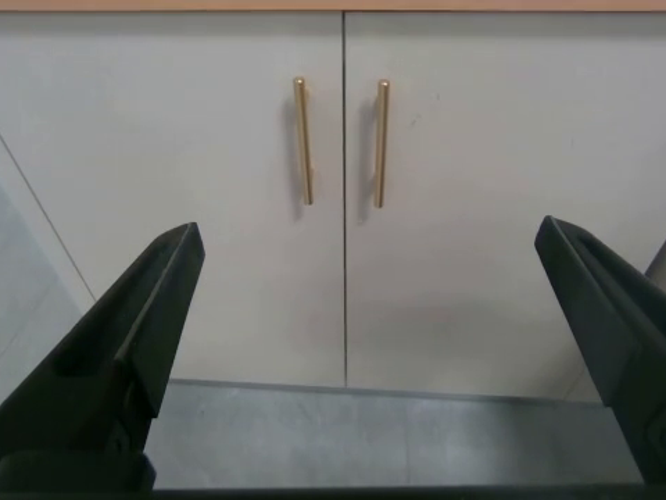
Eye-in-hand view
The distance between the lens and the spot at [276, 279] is 593 millimeters.
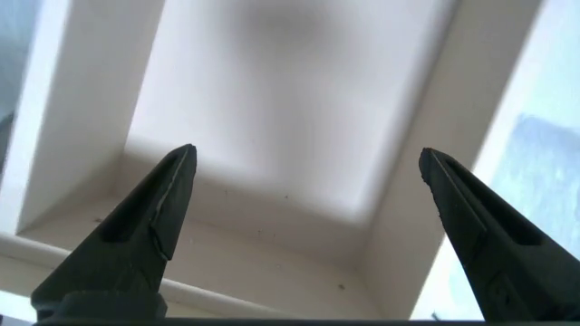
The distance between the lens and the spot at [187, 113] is 355 millimeters.
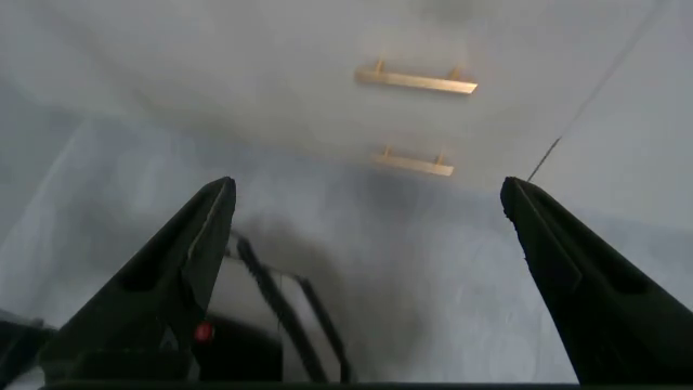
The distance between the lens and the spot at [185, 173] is 862 millimeters.
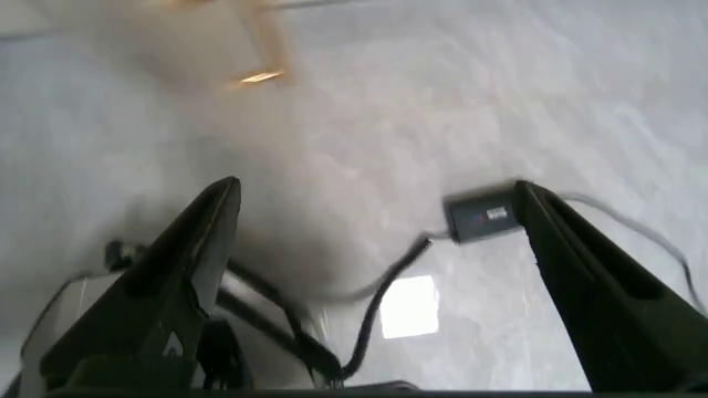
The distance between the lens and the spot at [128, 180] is 774 millimeters.
